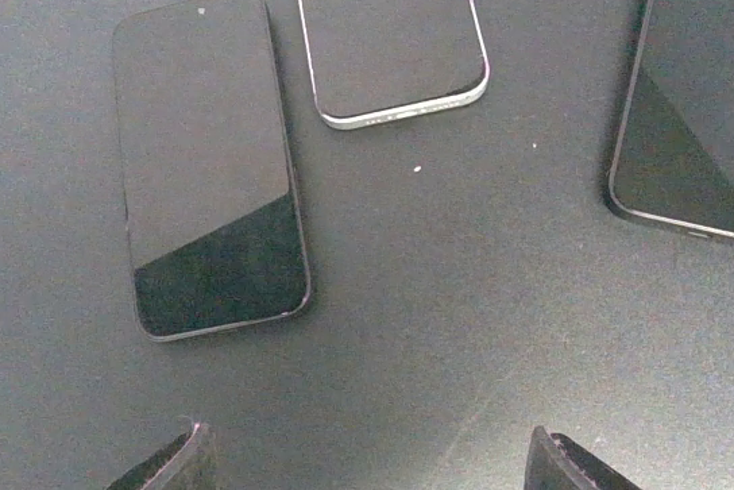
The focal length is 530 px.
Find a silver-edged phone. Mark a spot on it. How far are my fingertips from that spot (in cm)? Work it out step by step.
Where the fingertips would meet: pixel (372, 461), depth ≈ 9.6 cm
Silver-edged phone: pixel (386, 31), depth ≈ 22.2 cm
Forward = object depth − fingertip depth = 22.2 − 9.6 = 12.6 cm
Right of the fingertips ≈ 0.7 cm
Down from the fingertips ≈ -13.6 cm
Total distance = √(forward² + right² + down²) = √(12.6² + 0.7² + (-13.6)²) = 18.6 cm
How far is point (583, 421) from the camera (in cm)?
18.3
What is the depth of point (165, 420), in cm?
19.9
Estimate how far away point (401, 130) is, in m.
0.21
